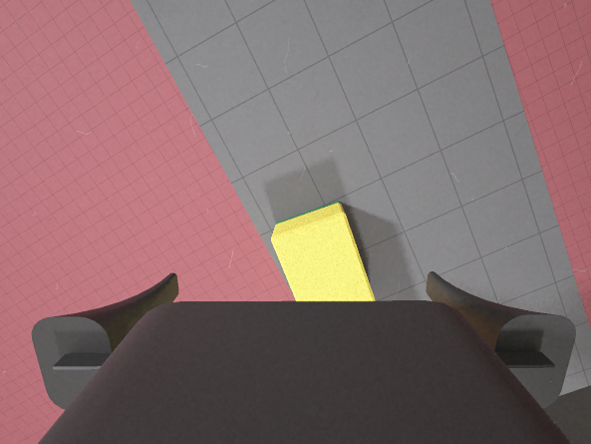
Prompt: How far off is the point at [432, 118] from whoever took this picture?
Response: about 0.246 meters

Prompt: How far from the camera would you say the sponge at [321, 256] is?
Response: about 0.238 meters

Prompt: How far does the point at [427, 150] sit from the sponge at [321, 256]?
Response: about 0.119 meters

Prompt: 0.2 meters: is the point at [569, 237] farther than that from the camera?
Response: yes

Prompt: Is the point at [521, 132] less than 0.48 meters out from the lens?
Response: yes

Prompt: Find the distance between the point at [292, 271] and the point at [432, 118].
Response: about 0.158 meters

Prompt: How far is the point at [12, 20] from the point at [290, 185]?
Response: about 0.237 meters

